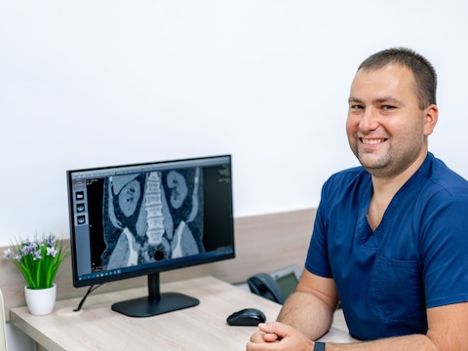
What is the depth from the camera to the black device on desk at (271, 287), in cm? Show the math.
Opposite edges: (247, 285), (301, 272)
Actual span across the line of sight ≈ 17.2 cm
Apparent span = √((301 − 247)² + (285 − 272)²) = 56 px
Focal length ≈ 770 px
Distance = focal length × actual span / apparent span = 770 × 17.2 / 56 = 236.5 cm
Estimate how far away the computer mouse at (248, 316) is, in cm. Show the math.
Opposite edges: (226, 318), (266, 318)
Actual span across the line of sight ≈ 10.2 cm
Apparent span = 266 − 226 = 40 px
Distance = focal length × actual span / apparent span = 770 × 10.2 / 40 = 196.3 cm
